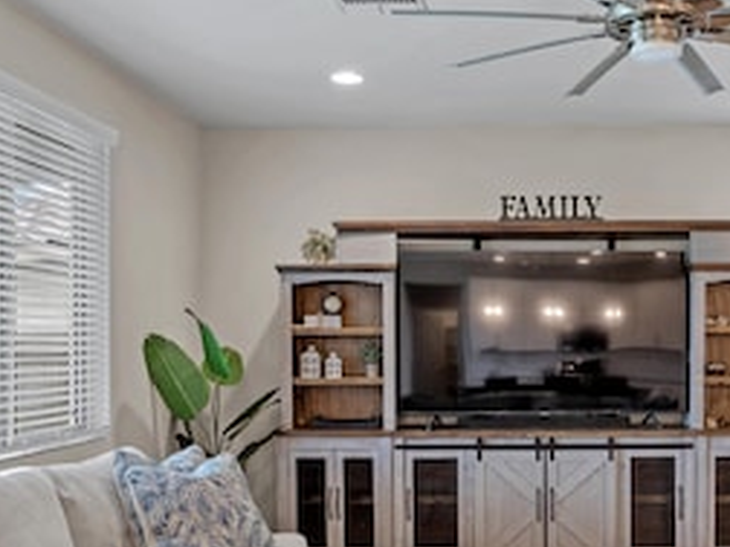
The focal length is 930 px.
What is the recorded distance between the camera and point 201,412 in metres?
5.46

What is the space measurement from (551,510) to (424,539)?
2.41 ft

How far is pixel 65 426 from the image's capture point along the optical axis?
14.3 feet

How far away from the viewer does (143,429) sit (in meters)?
5.02

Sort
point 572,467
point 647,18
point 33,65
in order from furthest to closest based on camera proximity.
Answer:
point 572,467
point 33,65
point 647,18

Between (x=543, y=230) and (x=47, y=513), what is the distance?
3205 millimetres

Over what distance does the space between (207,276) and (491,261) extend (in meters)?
1.76

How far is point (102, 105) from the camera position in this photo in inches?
185

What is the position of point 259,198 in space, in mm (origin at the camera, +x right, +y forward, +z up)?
(-605, 5919, 434)

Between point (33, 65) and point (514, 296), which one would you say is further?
point (514, 296)

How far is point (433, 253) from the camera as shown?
554cm

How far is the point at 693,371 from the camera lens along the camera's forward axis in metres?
5.09

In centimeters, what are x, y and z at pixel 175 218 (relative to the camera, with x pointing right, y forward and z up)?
(-104, 559, 29)

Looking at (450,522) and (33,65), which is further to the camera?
(450,522)

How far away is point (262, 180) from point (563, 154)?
1.84 m

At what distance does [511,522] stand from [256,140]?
278 cm

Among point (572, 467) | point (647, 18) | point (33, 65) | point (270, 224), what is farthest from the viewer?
point (270, 224)

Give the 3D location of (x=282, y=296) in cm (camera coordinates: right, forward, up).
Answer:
(-45, 559, -15)

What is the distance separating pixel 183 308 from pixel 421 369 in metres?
1.42

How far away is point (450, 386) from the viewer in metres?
5.40

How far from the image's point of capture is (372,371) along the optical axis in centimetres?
547

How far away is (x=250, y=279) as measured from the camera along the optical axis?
5.90 m

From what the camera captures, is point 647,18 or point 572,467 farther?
point 572,467
